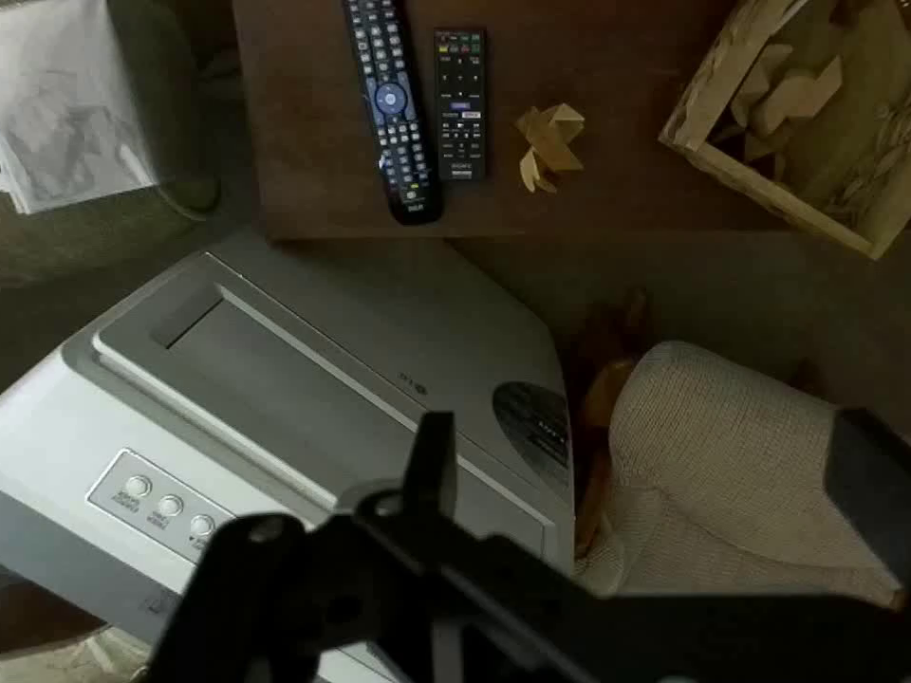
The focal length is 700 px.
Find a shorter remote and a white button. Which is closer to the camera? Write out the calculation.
Shorter remote: at (460, 44), depth: about 61.8 cm
White button: at (170, 504), depth: about 47.4 cm
Compare the depths: 47.4 < 61.8
Closer: white button
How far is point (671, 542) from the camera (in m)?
1.03
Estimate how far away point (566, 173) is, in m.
0.67
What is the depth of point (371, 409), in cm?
63.2
